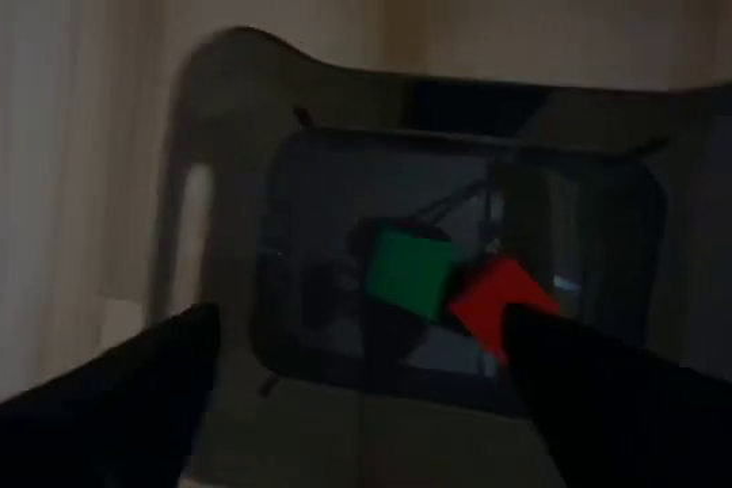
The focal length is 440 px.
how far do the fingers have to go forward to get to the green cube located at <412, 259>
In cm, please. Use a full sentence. Only counting the approach direction, the green cube located at <412, 259> is forward of the fingertip plane by 7.1 centimeters.
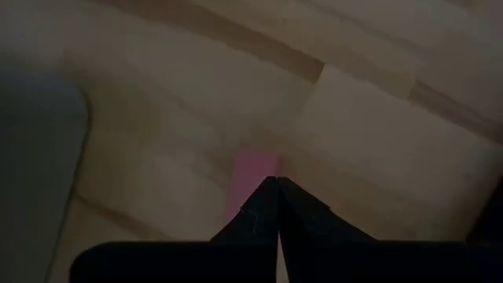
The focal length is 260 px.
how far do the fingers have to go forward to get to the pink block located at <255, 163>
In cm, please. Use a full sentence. Only counting the approach direction, the pink block located at <255, 163> is forward of the fingertip plane by 4.0 centimeters.
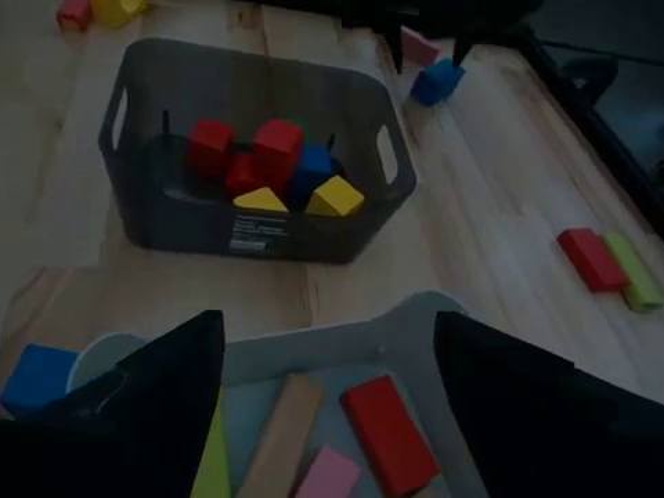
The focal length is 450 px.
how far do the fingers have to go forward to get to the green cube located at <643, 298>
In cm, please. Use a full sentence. Only counting the approach direction, the green cube located at <643, 298> is forward of the fingertip plane by 23.7 centimeters.
